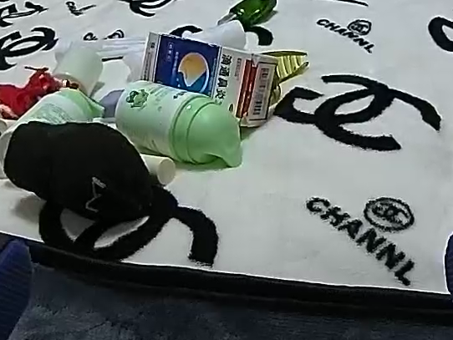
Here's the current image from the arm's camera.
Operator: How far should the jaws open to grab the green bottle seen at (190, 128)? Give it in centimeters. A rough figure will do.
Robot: My estimate is 4cm.
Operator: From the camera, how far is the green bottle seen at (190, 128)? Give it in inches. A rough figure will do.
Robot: Its depth is about 13in.
